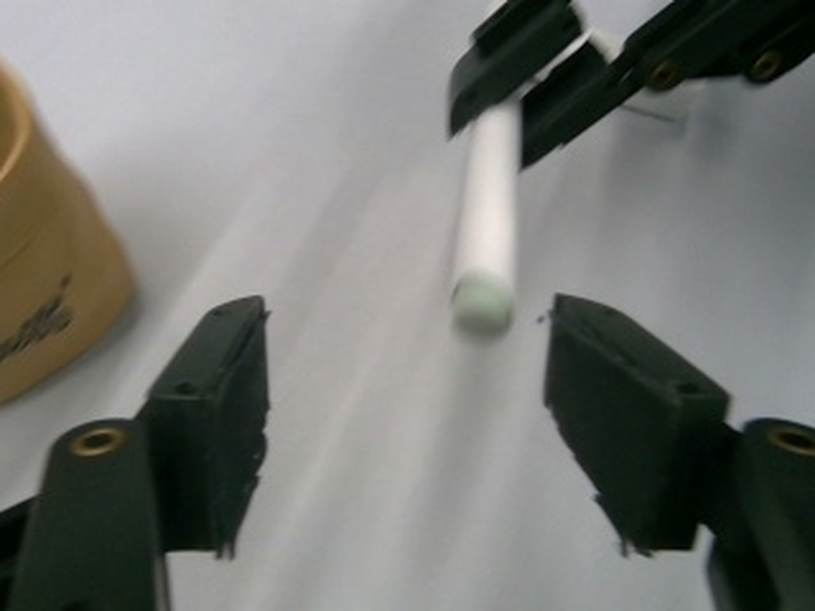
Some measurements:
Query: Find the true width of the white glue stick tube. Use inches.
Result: 0.5 in
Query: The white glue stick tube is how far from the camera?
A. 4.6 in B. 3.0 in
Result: A
